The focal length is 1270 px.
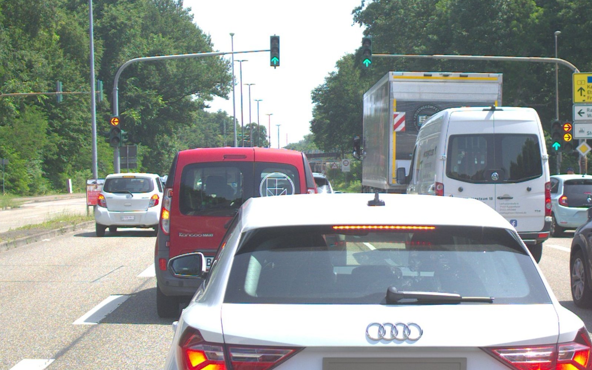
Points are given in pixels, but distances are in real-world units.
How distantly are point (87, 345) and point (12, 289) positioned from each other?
5555 millimetres

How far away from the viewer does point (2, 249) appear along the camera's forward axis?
76.7 ft

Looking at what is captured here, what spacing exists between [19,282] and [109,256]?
5.20 m

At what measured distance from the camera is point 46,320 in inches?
513

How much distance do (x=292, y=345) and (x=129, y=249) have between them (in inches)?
813

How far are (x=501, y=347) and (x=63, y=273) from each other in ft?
50.0

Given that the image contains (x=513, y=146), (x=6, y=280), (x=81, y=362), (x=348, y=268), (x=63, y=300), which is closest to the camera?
(x=348, y=268)

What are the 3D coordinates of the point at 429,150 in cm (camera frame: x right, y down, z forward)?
(254, -65, 2406)

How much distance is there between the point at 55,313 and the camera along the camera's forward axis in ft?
44.8

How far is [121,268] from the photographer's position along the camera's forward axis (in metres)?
20.1

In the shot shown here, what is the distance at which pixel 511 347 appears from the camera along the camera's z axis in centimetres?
447

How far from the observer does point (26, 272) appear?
1920cm

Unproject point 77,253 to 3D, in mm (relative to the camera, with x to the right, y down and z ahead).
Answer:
(-4091, 1268, 23728)

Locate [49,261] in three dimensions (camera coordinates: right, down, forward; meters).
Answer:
(-4.23, 1.30, 21.78)

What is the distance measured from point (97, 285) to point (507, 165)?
7295mm

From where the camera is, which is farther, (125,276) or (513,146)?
(513,146)

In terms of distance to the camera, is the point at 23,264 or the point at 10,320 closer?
the point at 10,320

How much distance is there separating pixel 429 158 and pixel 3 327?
13068 millimetres

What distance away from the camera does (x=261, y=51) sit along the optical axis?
156 feet

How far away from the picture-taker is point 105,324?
501 inches

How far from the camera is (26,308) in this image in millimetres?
14171

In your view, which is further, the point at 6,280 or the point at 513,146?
the point at 513,146

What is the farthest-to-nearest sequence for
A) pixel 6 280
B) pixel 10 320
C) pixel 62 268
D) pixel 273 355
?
pixel 62 268 > pixel 6 280 > pixel 10 320 > pixel 273 355
